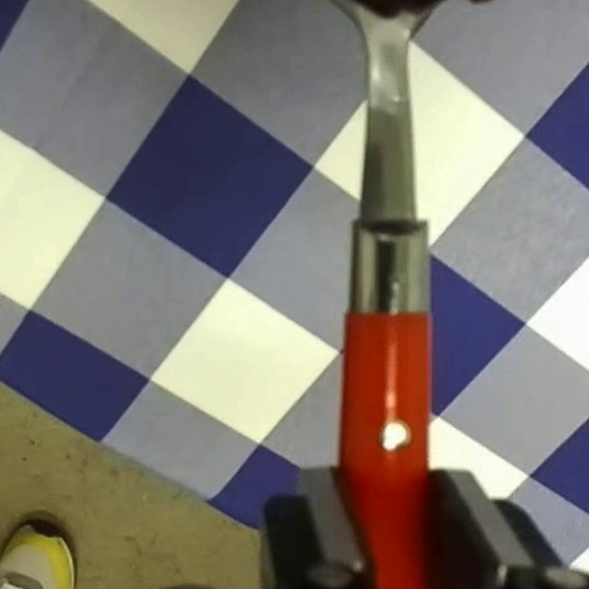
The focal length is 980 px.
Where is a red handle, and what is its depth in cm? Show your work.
Position in the image: (384, 368)
Opposite edges: (344, 483), (425, 484)
Size in pixels = √((425 − 344)² + (484 − 483)²) = 81 px
Actual size ≈ 1.3 cm
Depth = focal length × actual size ÷ size in pixels = 980 × 1.3 ÷ 81 = 15.7 cm
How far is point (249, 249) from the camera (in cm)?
28.5
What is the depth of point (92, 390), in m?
0.308
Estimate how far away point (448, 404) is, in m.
0.322
